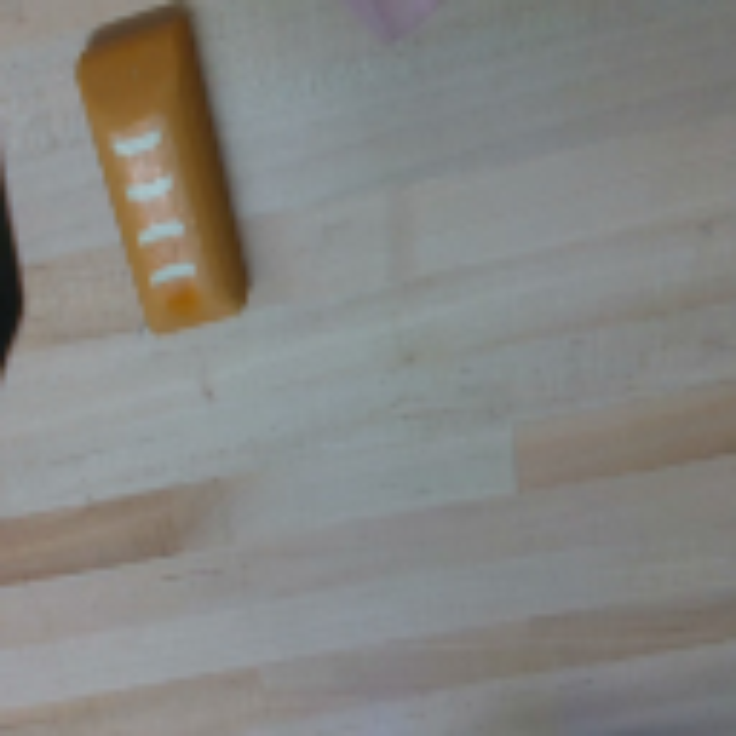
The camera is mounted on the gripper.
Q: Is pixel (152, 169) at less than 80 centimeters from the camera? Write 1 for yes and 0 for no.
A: 1
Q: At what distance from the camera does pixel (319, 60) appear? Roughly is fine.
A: 32 centimeters
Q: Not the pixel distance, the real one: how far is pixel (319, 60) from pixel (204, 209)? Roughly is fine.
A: 7 centimeters
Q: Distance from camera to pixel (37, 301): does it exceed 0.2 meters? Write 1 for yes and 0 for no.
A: 1
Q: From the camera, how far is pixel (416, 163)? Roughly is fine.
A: 33 centimeters
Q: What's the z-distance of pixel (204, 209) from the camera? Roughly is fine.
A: 33 centimeters
